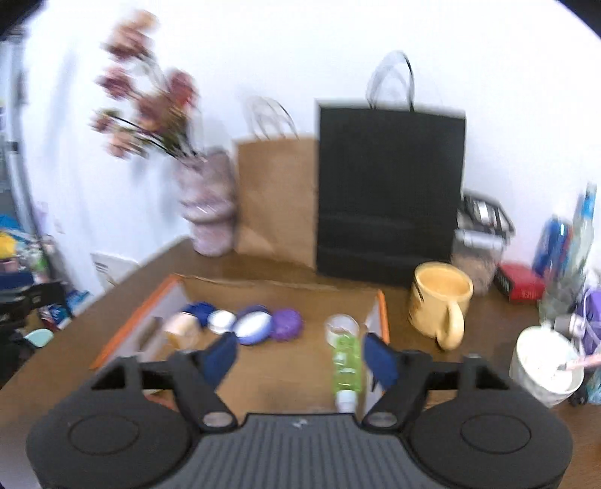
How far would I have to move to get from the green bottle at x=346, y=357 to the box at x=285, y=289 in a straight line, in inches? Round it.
around 5 in
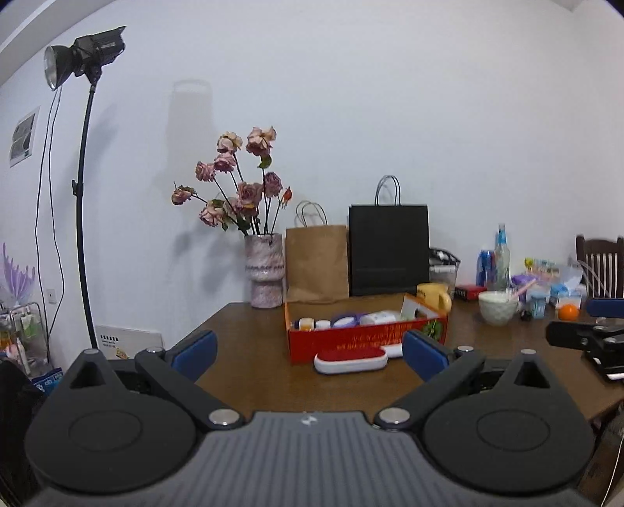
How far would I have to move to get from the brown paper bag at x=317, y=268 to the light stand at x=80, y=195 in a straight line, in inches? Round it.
around 33 in
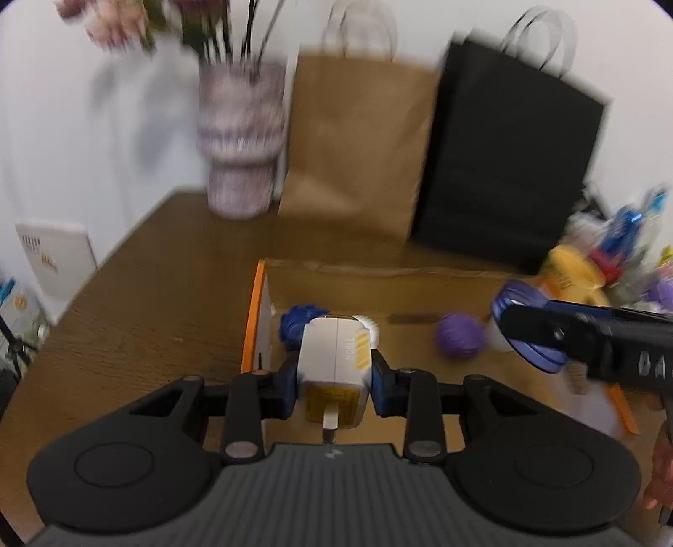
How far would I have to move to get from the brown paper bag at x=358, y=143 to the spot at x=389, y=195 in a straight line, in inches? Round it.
around 3 in
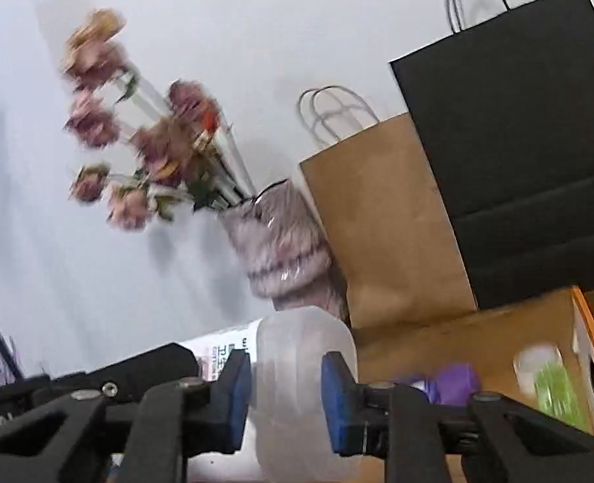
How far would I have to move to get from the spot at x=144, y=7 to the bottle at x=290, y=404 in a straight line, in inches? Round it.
around 34 in
